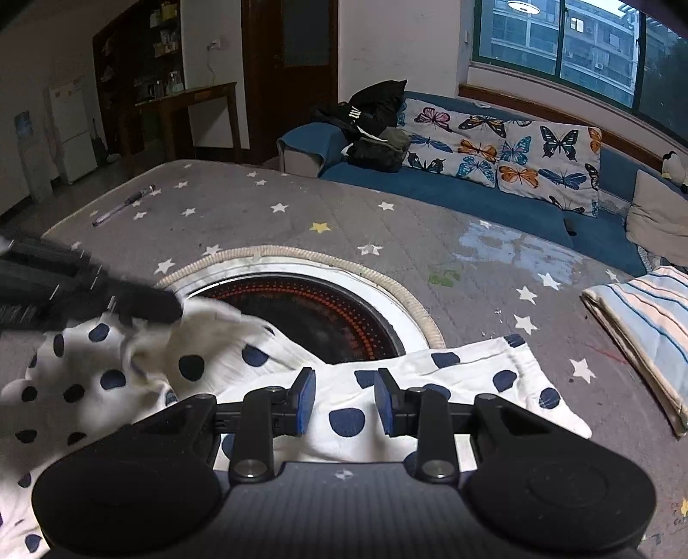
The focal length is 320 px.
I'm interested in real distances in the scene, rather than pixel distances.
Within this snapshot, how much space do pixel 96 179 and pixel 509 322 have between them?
436.2 centimetres

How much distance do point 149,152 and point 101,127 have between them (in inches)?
42.50

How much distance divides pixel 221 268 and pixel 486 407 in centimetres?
30.9

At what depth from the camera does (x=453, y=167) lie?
1.438 meters

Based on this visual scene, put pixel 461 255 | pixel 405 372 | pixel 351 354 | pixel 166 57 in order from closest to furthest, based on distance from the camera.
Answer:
pixel 405 372, pixel 351 354, pixel 461 255, pixel 166 57

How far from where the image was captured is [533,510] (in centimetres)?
3.9

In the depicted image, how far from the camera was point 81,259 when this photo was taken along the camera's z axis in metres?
0.125

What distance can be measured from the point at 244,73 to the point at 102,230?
244.8 cm

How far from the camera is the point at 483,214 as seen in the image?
3.776ft

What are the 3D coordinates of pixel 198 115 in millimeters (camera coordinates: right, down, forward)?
(-1425, -1780, 2531)

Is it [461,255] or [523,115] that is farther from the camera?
[523,115]

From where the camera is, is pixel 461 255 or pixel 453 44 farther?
pixel 453 44

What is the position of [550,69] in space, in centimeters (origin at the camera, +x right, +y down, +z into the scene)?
(159.8, -176.3, 159.4)

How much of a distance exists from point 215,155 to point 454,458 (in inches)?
131.37

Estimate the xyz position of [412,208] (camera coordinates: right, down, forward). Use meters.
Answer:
(0.097, -0.125, 0.433)

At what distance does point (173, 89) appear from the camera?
2141 mm

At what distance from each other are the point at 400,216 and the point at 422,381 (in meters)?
0.265

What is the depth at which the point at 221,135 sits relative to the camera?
8.482ft

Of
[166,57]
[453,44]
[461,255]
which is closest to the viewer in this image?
[461,255]

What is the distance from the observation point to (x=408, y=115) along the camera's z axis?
1.584 metres

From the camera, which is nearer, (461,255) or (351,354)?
(351,354)

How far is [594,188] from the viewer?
4.055 feet

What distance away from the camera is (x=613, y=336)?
0.801 feet
